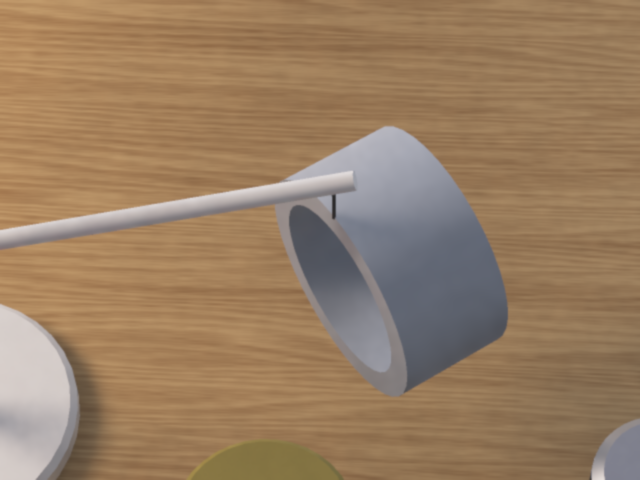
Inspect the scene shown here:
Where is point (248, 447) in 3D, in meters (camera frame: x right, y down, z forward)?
(-0.026, 0.076, 0.725)

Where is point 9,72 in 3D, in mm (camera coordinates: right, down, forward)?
(-157, -85, 994)

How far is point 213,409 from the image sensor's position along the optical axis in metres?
0.89

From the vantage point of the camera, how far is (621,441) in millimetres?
730

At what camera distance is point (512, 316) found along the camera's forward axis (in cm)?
91.4

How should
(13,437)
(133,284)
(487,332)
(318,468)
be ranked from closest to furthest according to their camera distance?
(318,468)
(487,332)
(13,437)
(133,284)

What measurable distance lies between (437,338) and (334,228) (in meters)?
0.06

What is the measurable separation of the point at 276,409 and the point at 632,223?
0.20m

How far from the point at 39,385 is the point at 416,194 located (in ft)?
0.73

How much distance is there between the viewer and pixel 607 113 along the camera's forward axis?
38.42 inches

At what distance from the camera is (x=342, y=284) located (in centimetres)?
83.1

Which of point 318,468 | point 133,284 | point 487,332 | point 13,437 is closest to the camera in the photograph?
point 318,468

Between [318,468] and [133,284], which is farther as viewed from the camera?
[133,284]

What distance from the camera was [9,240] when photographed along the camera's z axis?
2.480 feet

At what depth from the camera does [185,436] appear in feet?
2.90

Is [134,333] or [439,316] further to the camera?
[134,333]

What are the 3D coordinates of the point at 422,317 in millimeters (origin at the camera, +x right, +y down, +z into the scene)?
(39, 30, 753)

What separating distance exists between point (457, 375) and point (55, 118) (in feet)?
0.80

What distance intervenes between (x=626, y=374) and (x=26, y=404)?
0.27 m

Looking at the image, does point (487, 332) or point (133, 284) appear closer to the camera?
point (487, 332)

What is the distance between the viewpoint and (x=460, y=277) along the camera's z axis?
75.6cm

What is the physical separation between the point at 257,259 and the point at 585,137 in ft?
0.57

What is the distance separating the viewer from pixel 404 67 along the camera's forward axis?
99.3cm
